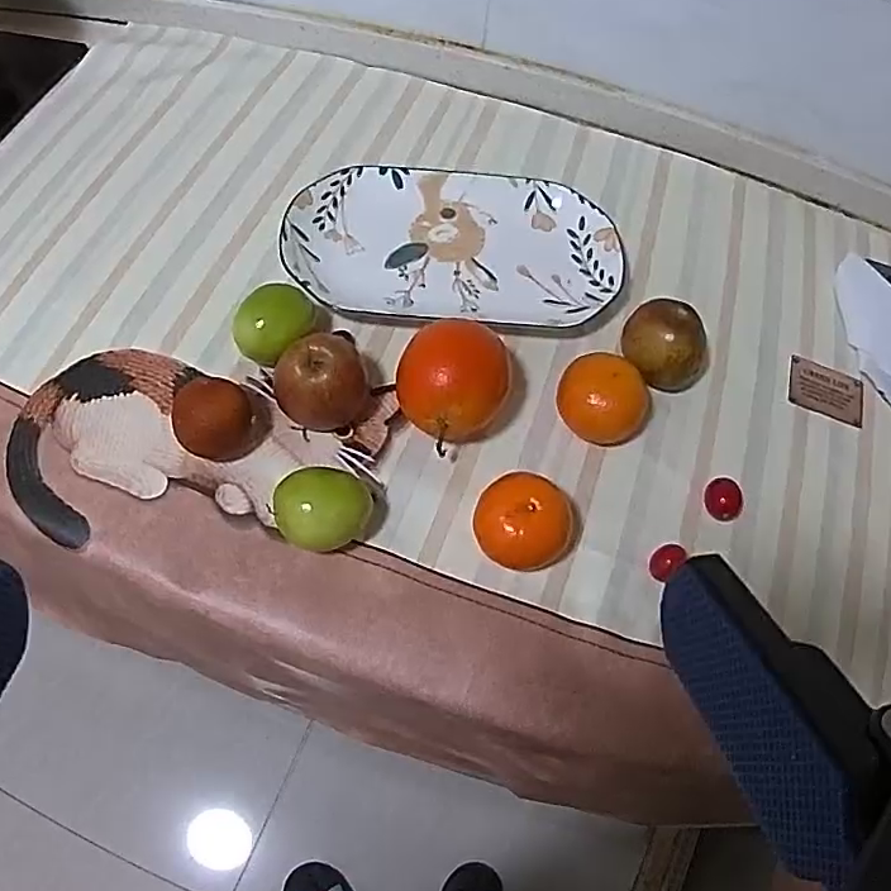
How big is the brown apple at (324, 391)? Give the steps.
Physical span ~ 6.7 cm
Edge pixels: (301, 337), (340, 429)
Span in pixels = sqrt((340 - 301)**2 + (429 - 337)**2) = 100 px
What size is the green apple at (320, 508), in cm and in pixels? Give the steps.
Physical span ~ 6.1 cm
Edge pixels: (272, 502), (370, 516)
Span in pixels = sqrt((370 - 272)**2 + (516 - 502)**2) = 99 px
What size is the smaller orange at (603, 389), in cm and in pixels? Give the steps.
Physical span ~ 6.3 cm
Edge pixels: (603, 352), (603, 444)
Span in pixels = 444 - 352 = 92 px
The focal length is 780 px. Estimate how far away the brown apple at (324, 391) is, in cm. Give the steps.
Depth = focal length * physical span / span in pixels = 780 * 6.7 / 100 = 52.3 cm
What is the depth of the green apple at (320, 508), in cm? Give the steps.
Depth = focal length * physical span / span in pixels = 780 * 6.1 / 99 = 48.1 cm
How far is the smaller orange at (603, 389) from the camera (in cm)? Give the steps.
Depth = focal length * physical span / span in pixels = 780 * 6.3 / 92 = 53.4 cm
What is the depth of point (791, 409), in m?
0.537
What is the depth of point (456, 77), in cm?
74.8
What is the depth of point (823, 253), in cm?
62.8
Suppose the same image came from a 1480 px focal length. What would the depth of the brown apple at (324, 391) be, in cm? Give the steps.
Depth = focal length * physical span / span in pixels = 1480 * 6.7 / 100 = 99.2 cm
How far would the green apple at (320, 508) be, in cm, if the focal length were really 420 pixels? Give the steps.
Depth = focal length * physical span / span in pixels = 420 * 6.1 / 99 = 25.9 cm
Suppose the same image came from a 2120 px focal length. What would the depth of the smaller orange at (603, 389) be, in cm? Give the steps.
Depth = focal length * physical span / span in pixels = 2120 * 6.3 / 92 = 145.2 cm
